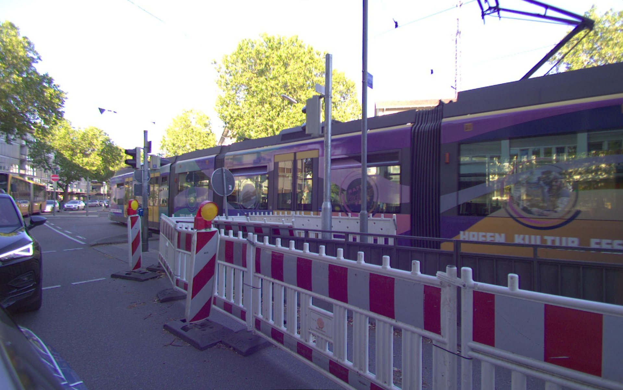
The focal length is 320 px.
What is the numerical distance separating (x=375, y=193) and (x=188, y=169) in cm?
765

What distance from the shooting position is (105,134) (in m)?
73.6

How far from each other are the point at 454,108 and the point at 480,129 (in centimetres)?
70

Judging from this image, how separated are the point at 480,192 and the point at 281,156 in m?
4.79

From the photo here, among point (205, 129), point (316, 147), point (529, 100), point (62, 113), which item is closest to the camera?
point (529, 100)

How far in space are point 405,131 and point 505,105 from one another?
5.49 ft

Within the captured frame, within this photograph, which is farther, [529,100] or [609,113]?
[529,100]

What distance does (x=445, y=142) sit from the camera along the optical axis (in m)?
5.66

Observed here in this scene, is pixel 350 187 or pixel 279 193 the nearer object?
pixel 350 187

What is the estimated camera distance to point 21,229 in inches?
170

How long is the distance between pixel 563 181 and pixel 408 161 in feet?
7.88

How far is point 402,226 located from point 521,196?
197cm

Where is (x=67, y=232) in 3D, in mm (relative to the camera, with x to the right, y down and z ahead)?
(-11023, 1736, 14891)

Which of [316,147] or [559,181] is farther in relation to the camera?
[316,147]

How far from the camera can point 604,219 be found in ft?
14.6

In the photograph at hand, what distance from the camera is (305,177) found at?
7.88 meters

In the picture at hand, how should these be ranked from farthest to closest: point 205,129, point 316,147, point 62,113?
point 205,129, point 62,113, point 316,147

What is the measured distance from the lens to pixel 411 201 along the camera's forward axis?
20.4 feet

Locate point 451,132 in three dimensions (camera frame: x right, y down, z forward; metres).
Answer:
(2.57, -1.06, 5.74)

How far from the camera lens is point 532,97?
520 centimetres

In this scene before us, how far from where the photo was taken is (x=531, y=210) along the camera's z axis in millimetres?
4979

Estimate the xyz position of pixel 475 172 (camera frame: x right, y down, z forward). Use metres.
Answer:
(2.85, -0.35, 5.46)

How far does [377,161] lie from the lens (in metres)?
7.52
